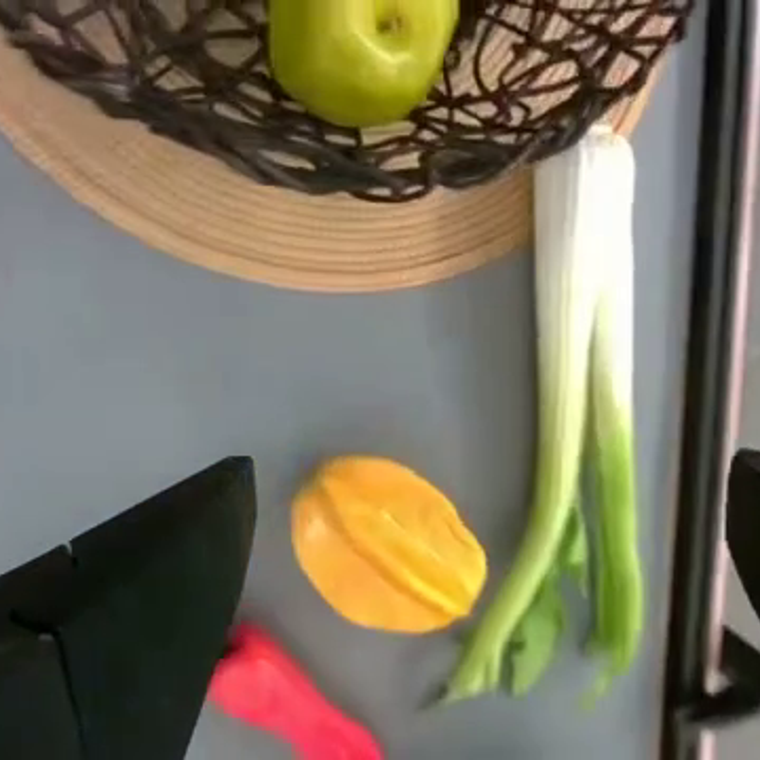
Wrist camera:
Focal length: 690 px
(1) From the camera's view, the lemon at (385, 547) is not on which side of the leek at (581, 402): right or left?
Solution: right
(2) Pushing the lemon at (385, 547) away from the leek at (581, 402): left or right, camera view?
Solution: left
